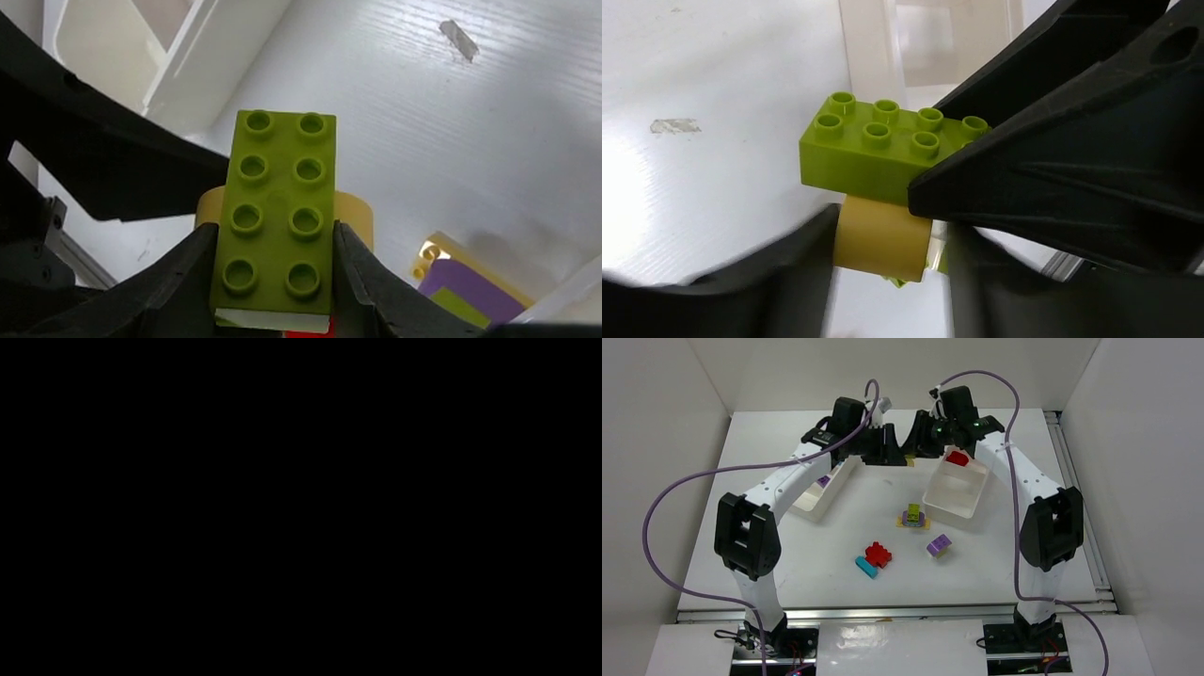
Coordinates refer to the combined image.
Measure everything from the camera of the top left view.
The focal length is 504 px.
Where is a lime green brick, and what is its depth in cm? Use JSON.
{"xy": [276, 203], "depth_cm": 14.1}
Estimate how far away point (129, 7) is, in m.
0.465
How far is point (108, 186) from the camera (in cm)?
18.5
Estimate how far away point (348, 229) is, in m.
0.133
